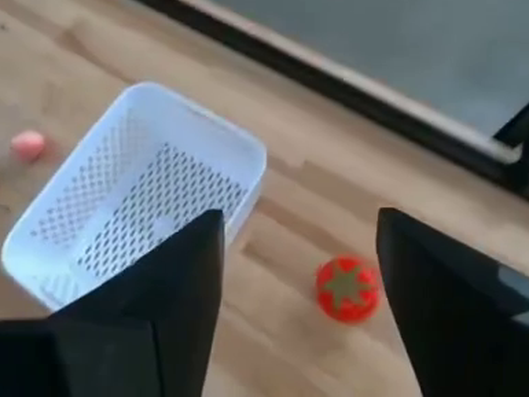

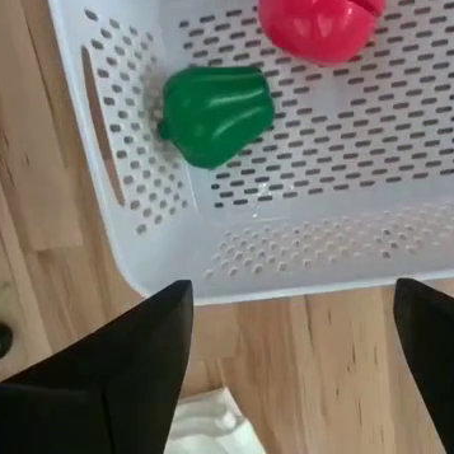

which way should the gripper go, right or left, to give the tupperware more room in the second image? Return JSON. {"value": "left"}
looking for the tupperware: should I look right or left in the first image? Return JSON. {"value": "left"}
